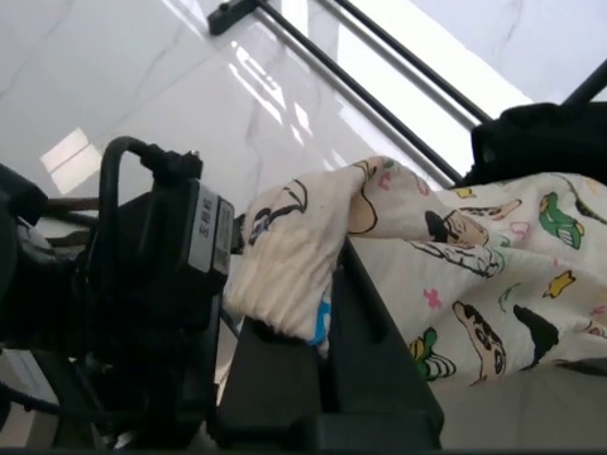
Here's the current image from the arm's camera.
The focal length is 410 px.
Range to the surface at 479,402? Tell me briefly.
The depth is 0.755 m.
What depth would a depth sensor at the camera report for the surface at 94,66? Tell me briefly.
About 0.980 m from the camera.
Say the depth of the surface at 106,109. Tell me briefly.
Somewhere near 0.945 m.
